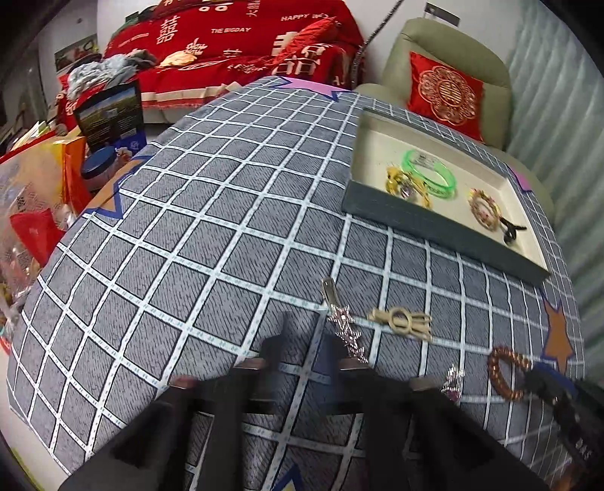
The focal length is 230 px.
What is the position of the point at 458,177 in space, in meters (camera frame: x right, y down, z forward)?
(0.235, -0.123, 0.283)

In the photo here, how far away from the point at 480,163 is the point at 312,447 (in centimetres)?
43.8

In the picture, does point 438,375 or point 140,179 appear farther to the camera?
point 140,179

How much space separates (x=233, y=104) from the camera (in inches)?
12.29

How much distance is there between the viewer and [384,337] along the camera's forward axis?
0.475ft

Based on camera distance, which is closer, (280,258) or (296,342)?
(296,342)

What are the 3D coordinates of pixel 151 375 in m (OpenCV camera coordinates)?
(-0.096, 0.073, 0.109)

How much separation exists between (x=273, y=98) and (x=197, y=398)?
0.444 meters

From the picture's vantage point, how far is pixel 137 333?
12.1cm

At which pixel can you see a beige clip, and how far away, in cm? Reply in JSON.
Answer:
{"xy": [402, 321], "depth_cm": 15.0}

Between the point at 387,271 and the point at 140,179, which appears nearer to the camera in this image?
the point at 387,271

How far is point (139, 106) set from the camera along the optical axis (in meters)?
0.367

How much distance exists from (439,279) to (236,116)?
13.16 inches

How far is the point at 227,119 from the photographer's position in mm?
283

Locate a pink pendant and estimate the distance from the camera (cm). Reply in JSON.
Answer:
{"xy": [453, 382], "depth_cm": 12.9}

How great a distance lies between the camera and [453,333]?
151 millimetres

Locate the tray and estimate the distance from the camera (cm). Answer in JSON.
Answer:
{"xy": [434, 227], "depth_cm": 18.2}

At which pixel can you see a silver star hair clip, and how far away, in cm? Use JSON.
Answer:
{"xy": [345, 332], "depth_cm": 14.4}

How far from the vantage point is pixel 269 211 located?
19.2 centimetres

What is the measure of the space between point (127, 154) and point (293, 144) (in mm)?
443

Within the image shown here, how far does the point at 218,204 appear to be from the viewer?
0.617 ft
